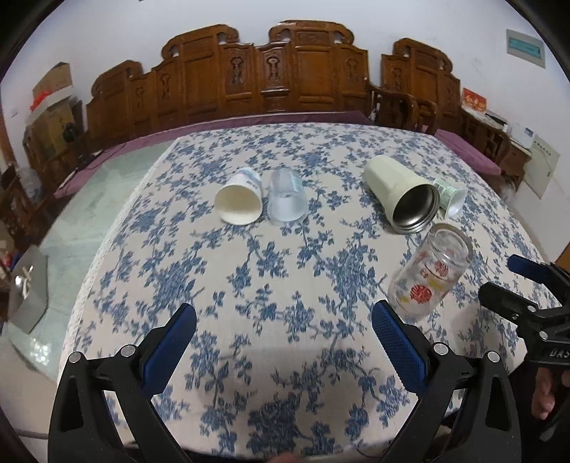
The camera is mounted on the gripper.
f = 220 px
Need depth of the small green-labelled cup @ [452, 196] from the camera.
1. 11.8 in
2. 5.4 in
1
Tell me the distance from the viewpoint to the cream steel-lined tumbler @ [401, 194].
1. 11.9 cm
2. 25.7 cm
2
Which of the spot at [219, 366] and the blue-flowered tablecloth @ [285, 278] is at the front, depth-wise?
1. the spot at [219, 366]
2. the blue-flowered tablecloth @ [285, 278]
1
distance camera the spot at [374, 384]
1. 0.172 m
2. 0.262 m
1
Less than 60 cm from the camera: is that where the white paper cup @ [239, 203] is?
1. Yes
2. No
1
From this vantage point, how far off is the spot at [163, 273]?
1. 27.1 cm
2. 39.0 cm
1
